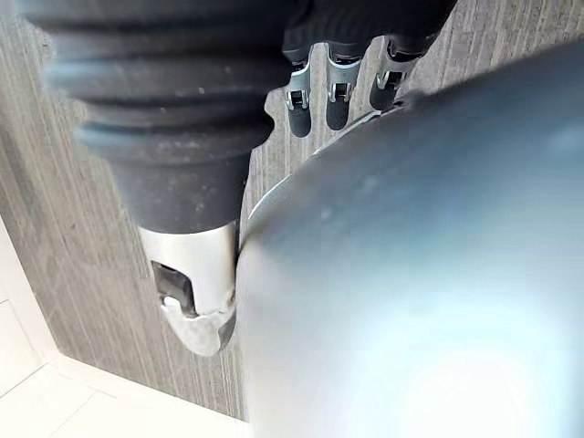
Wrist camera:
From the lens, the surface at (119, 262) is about 94.2 centimetres away.
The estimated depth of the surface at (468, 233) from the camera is 4.2 centimetres.
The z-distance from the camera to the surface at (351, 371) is 4.4 centimetres.
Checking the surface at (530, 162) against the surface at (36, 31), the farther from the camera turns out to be the surface at (36, 31).
